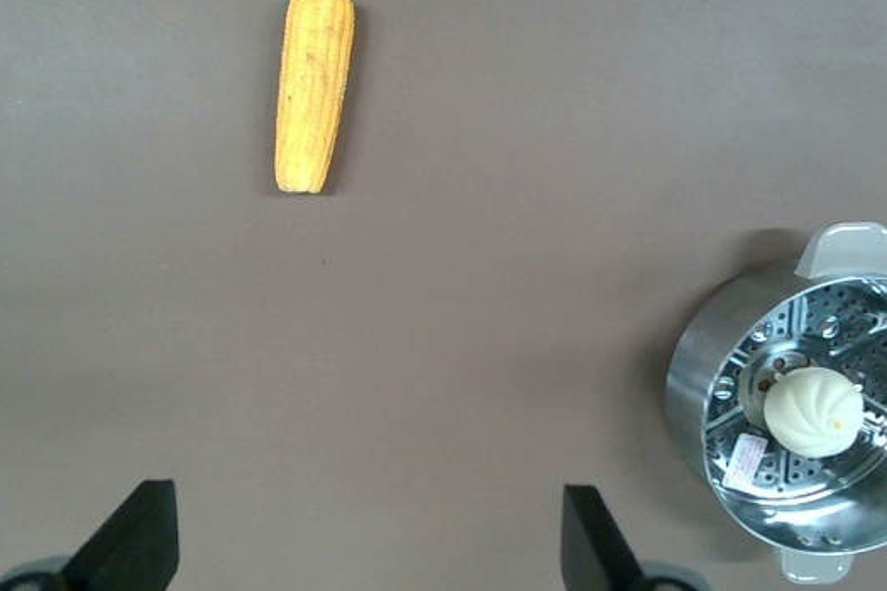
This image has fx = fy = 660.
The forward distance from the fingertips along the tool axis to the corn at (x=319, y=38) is 0.344m.
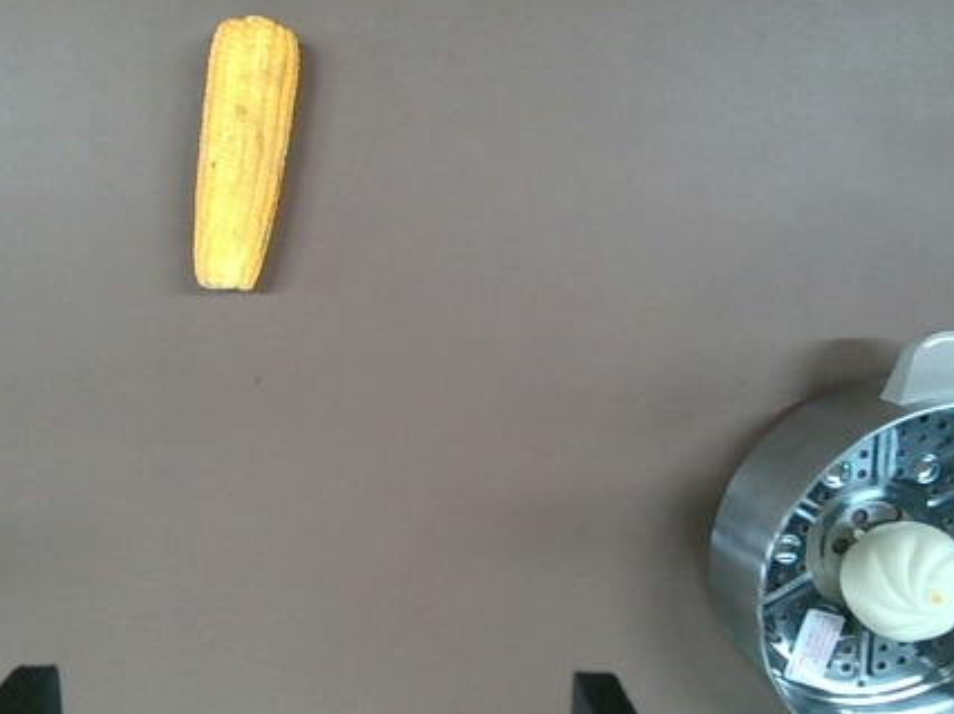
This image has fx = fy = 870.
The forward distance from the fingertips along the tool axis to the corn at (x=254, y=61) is 0.342m.
